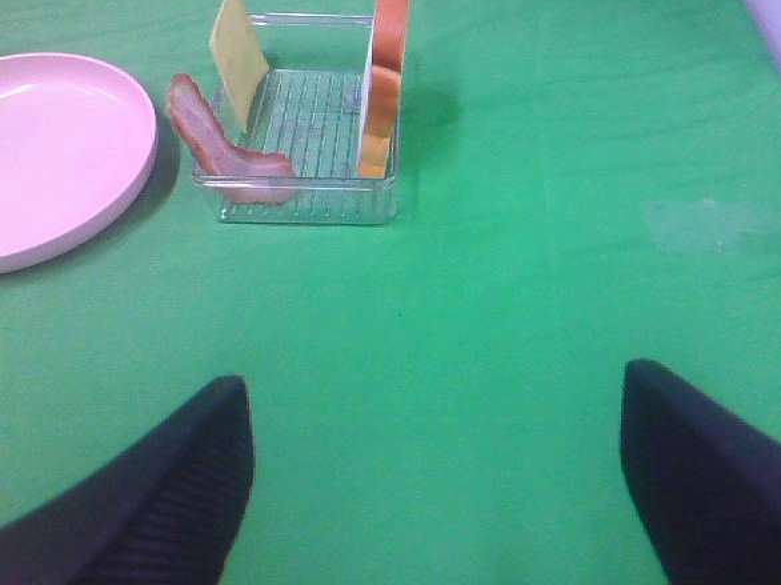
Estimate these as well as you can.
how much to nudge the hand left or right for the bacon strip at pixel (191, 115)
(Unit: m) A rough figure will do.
0.14 meters left

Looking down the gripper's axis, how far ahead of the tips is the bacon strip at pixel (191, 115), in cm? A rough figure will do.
33 centimeters

